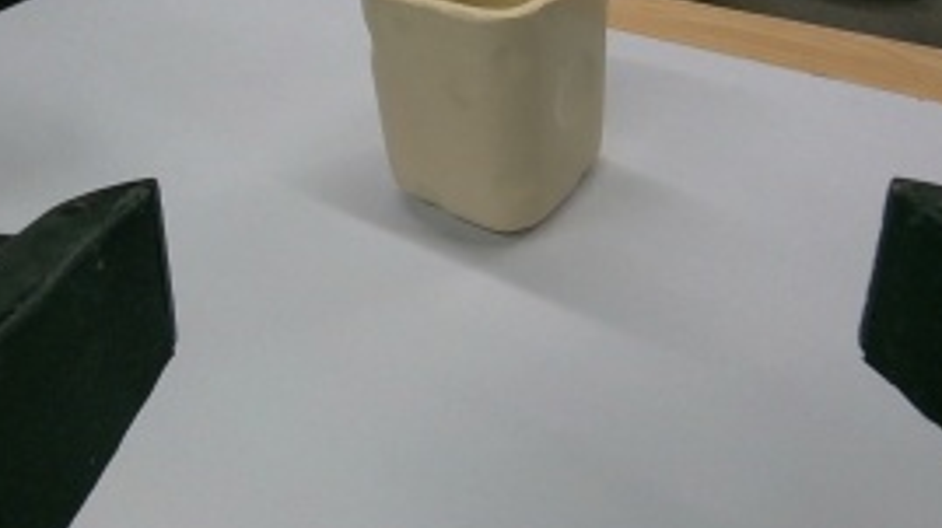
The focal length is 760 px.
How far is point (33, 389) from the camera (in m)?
0.064
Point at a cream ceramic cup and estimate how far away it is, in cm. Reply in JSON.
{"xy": [478, 61], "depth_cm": 27.2}
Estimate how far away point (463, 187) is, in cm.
31.7
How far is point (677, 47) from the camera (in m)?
0.444
